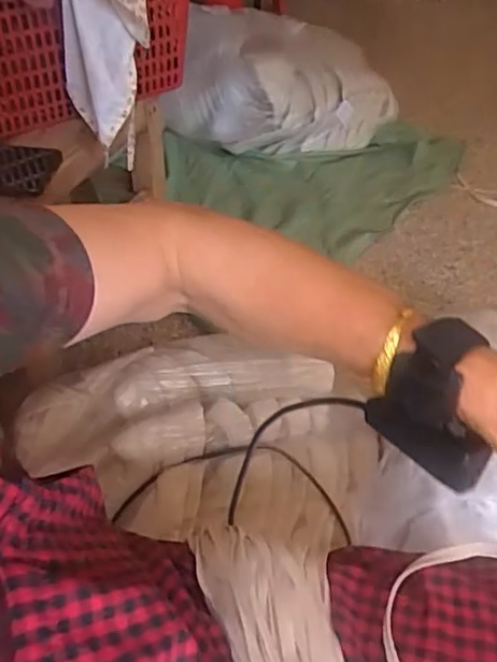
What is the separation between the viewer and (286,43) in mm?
1302

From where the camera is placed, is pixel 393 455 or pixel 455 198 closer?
pixel 393 455

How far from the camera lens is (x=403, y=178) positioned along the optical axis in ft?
4.47

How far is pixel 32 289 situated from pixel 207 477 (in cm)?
43.2

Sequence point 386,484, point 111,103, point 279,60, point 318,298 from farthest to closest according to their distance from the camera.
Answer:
point 279,60, point 386,484, point 111,103, point 318,298

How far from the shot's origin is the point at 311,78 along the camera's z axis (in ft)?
4.17

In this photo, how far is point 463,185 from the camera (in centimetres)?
135.0

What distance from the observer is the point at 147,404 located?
723mm

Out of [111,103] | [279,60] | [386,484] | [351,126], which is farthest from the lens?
[351,126]

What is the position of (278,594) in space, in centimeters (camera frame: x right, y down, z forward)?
(1.7, 15.3, 36.4)

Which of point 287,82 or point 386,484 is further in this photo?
point 287,82

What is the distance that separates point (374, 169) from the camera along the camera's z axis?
1391 mm

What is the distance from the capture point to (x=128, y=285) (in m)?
0.33

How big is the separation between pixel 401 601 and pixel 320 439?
0.41m

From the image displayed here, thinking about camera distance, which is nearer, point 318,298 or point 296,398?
point 318,298

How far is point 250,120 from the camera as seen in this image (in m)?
1.30

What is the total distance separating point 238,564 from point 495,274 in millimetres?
968

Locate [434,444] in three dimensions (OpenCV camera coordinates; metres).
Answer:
(0.102, 0.062, 0.341)

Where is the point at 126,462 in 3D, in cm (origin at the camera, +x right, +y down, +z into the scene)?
(-13.1, 14.1, 67.3)

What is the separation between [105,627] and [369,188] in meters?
1.22

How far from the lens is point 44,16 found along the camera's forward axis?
59.2cm

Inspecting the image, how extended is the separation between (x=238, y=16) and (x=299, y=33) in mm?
139

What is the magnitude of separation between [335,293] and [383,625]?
0.19 meters
